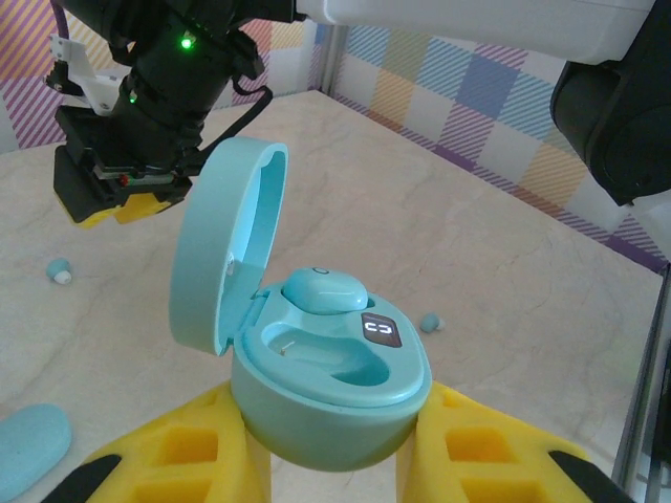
(1) From the camera, how far is pixel (72, 65)?
(1) 0.146m
(2) 0.314m
Solution: 2
(2) Between pixel (472, 210) and pixel (72, 65), how far is it?
(1) 0.249m
(2) 0.056m
(3) 0.117m
(4) 0.526m
Solution: 4
(3) Estimate the camera's range to pixel (329, 122).
(1) 0.507m
(2) 0.335m
(3) 0.768m
(4) 1.162m
Solution: 3
(4) Distance of pixel (329, 122) relative to pixel (627, 437)?
(1) 0.418m
(2) 0.633m
Solution: 2
(5) Depth to pixel (86, 146), please.
(1) 0.140m
(2) 0.273m
(3) 0.072m
Solution: 2
(6) Quick one: pixel (472, 210) or pixel (627, 437), which is farther out from the camera?
(1) pixel (472, 210)
(2) pixel (627, 437)
Solution: 1
(7) Depth reading at pixel (421, 203)?
(1) 0.329m
(2) 0.610m
(3) 1.131m
Solution: 2
